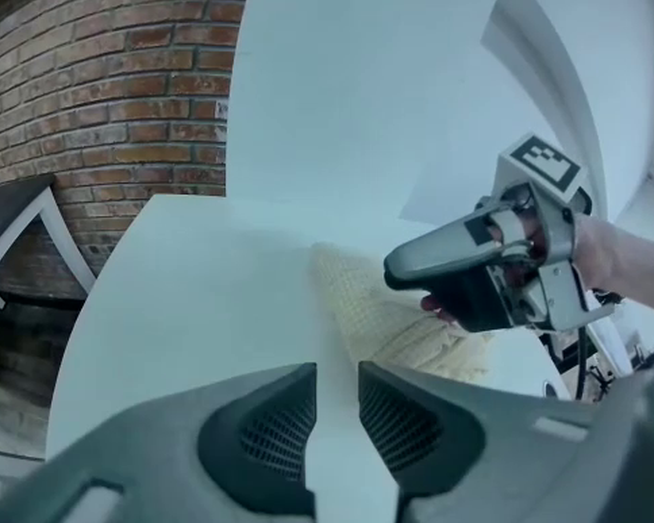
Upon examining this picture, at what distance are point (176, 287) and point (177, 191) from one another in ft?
1.530

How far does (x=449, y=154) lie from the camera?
1.258ft

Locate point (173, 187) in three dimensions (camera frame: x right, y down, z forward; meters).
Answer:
(-0.456, -0.221, 0.507)

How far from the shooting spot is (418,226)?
50.7 centimetres

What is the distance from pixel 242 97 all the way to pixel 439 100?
35.3 cm

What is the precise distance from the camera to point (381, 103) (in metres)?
0.297

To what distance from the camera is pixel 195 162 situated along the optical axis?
478 mm

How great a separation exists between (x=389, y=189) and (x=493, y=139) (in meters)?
0.303

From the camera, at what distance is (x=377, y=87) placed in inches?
10.86

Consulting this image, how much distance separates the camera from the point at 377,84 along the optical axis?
272 mm

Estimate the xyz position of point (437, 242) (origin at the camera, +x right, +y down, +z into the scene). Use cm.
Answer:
(6.8, -1.2, 11.5)

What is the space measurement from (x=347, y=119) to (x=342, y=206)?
0.592ft

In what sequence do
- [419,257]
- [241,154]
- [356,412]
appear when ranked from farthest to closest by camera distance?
[241,154] → [356,412] → [419,257]

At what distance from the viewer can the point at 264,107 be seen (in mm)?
278

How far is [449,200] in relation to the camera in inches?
18.82

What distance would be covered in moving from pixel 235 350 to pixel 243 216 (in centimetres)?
24.1

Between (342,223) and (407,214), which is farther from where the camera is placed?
(407,214)

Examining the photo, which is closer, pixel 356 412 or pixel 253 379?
pixel 253 379

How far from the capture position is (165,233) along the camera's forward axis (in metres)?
0.272

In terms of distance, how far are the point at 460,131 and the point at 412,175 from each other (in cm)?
14.5

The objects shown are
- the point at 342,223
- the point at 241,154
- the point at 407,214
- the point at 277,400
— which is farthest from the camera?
the point at 407,214

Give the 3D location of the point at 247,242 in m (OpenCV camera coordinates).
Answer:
(-0.123, -0.030, 0.305)

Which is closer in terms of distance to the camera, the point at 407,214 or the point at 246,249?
the point at 246,249
